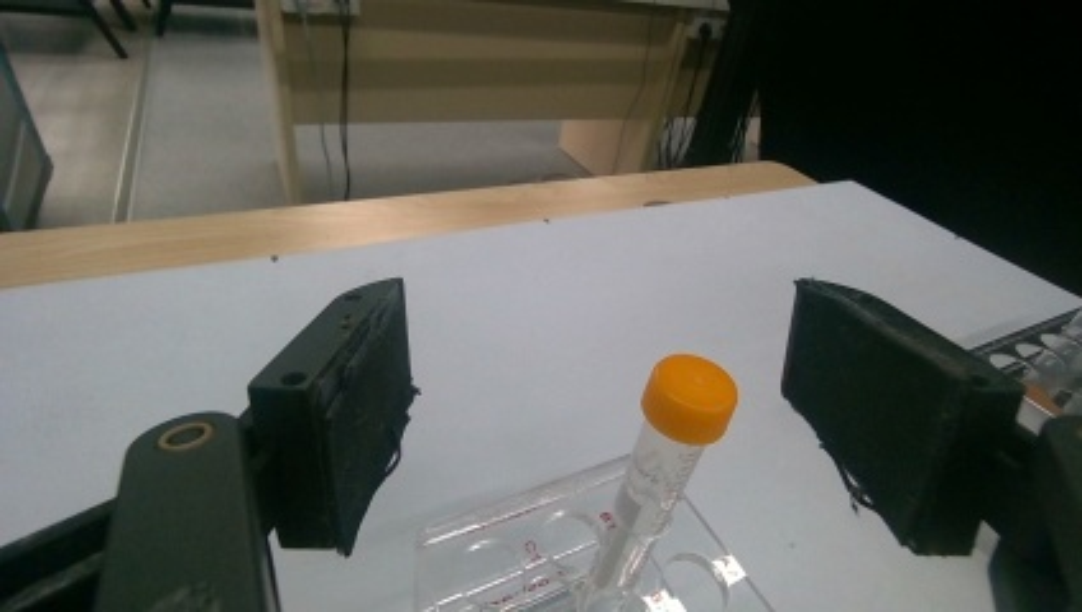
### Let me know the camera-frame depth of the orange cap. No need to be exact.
5 inches

